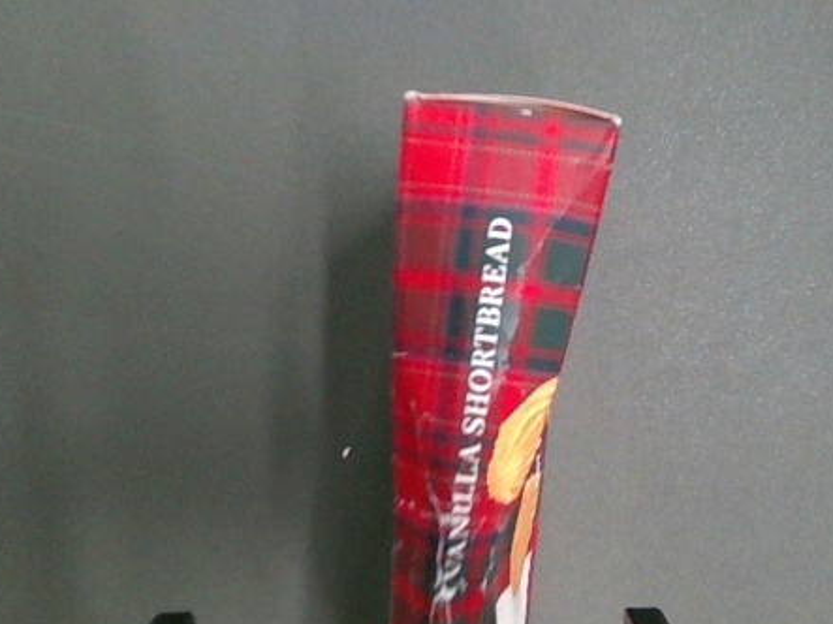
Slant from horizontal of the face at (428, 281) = 25°
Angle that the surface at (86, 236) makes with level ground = 0°
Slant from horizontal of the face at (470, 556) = 37°
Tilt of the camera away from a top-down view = 5°
